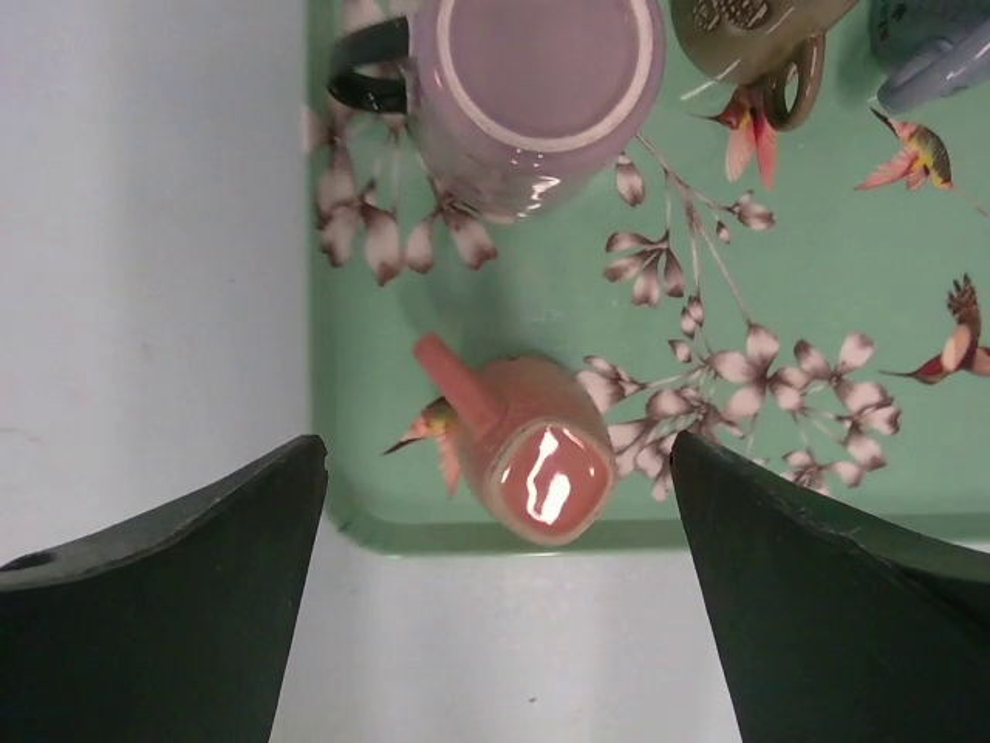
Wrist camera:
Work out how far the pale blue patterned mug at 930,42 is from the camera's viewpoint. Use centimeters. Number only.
26.2

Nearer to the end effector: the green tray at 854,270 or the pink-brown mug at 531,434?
pink-brown mug

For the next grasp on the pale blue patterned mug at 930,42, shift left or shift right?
right

